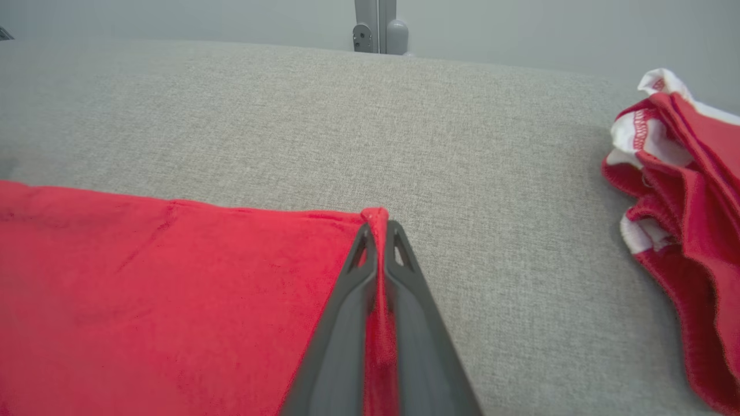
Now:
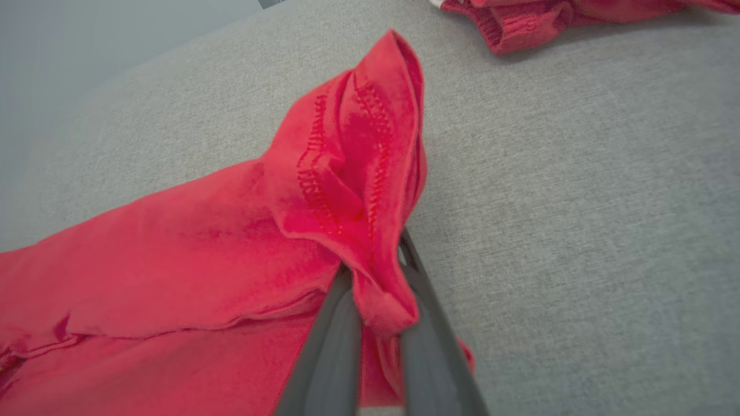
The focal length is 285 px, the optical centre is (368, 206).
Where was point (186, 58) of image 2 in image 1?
[258, 96]
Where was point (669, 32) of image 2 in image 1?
out of view
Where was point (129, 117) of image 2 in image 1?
[154, 156]
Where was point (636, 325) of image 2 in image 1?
out of view
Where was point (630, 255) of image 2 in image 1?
out of view
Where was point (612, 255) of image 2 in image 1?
out of view
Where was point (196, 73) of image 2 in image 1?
[265, 137]
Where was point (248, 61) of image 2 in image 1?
[343, 167]
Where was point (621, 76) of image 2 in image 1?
out of view
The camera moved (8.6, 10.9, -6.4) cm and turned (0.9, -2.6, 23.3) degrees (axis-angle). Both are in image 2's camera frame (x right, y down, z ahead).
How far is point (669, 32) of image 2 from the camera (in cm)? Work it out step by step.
Match in image 1: out of view, so can't triangulate
Estimated depth ≈ 15.1 cm
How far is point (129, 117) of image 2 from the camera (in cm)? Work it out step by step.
Match in image 1: (154, 156)
Lens distortion: small
Corrected for the turn = (154, 156) rotated by (-0.9, 2.6, -23.3) degrees = (172, 245)
Shift in y = 245 − 117 = 128 px
Pixels from centre = 245 − 206 = 39 px
Depth = (focal length × move down − pixels from centre × move ahead) / shift = (285 × 10.9 − 39 × (-6.4)) / 128 = (3106.5 − (-249.6)) / 128 = 3356.1 / 128 = 26.2 cm
